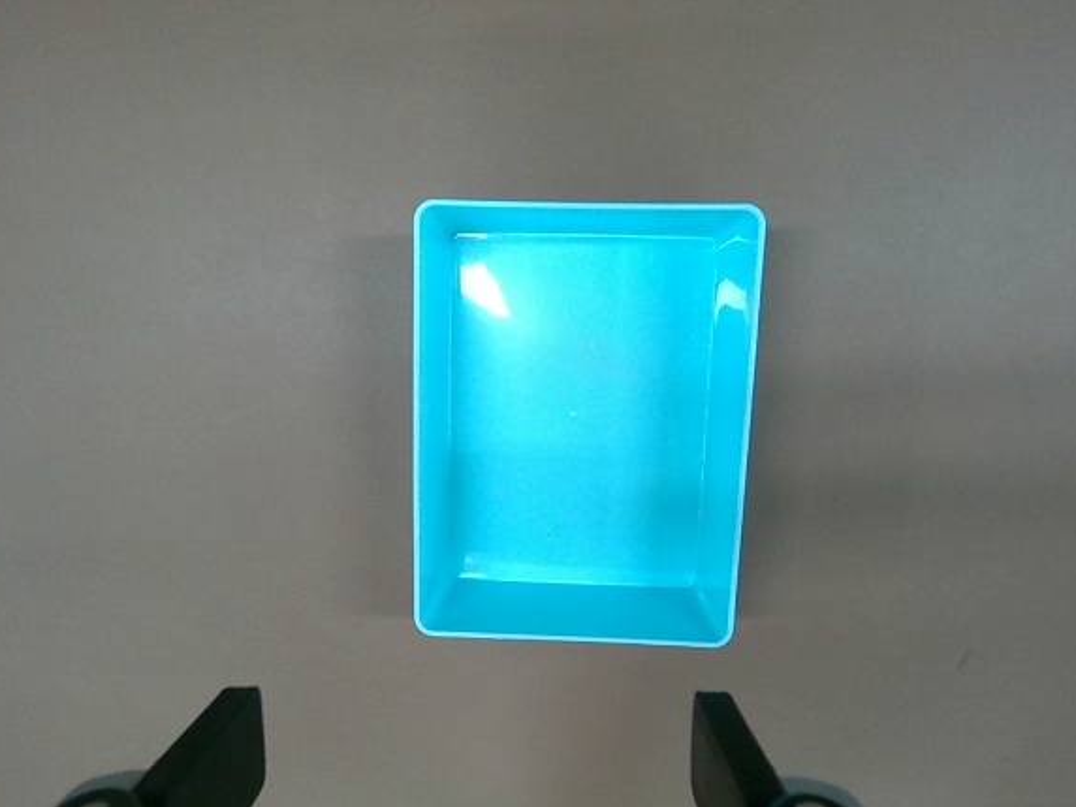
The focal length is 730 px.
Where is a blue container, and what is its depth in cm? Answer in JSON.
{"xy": [585, 332], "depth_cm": 61.3}
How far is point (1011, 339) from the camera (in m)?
0.598
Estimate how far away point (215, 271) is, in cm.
61.8
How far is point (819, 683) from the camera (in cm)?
66.1
